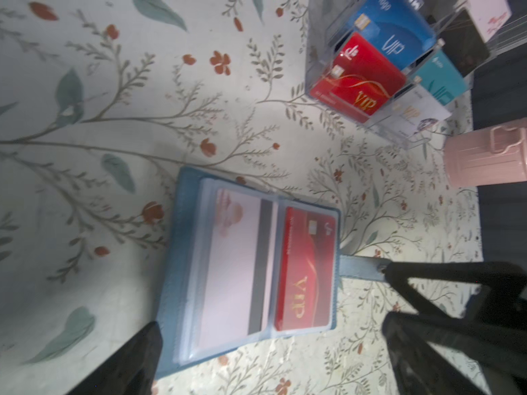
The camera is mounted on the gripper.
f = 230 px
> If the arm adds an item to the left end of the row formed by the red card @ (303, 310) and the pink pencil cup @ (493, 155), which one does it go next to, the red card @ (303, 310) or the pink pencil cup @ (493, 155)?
the red card
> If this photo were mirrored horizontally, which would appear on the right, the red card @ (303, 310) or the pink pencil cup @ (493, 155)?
the red card
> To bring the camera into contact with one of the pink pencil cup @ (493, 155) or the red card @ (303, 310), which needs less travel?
the red card
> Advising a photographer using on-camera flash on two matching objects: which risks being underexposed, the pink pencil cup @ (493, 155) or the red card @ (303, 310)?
the pink pencil cup
